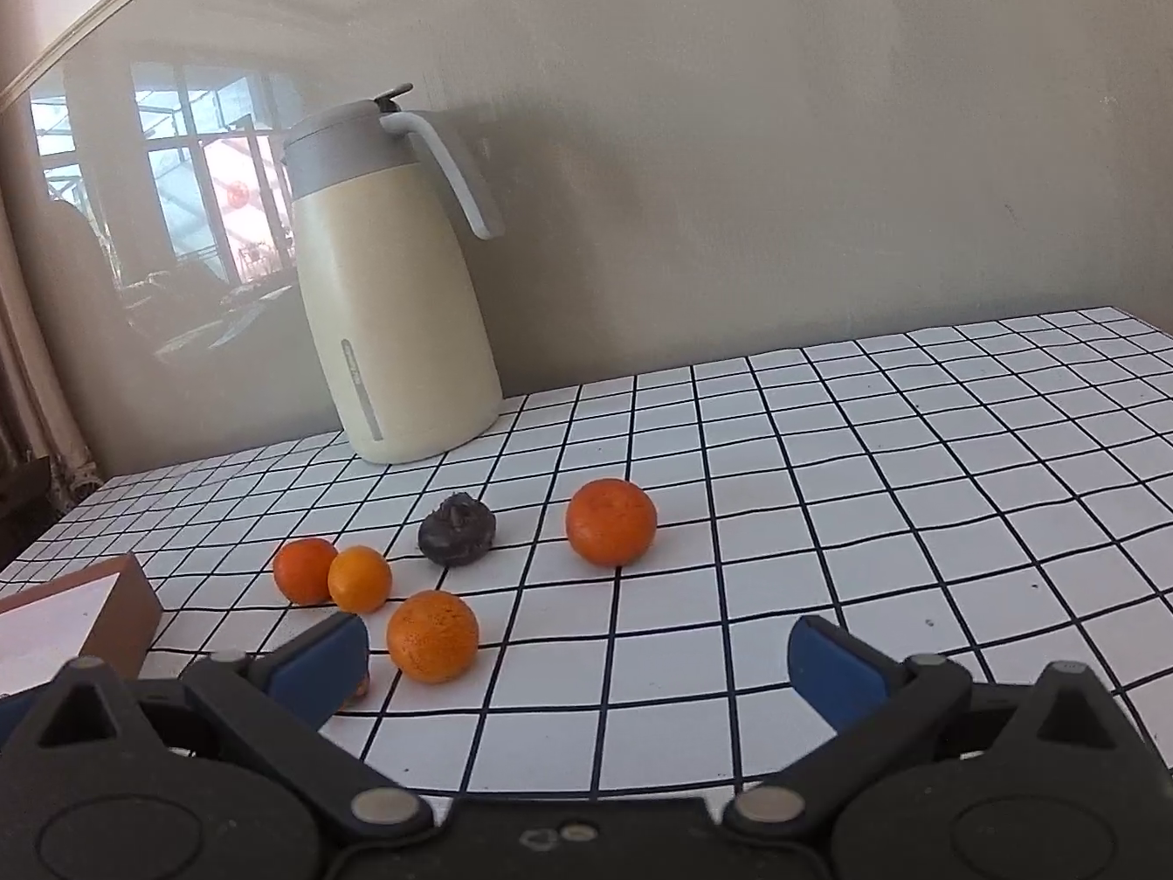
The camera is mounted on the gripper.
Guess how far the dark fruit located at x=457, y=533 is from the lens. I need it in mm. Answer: 338
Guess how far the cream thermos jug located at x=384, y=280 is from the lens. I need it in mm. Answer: 438
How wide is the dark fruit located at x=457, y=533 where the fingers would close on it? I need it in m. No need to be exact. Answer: 0.04
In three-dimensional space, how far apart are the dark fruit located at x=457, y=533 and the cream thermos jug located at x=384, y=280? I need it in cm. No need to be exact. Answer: 21
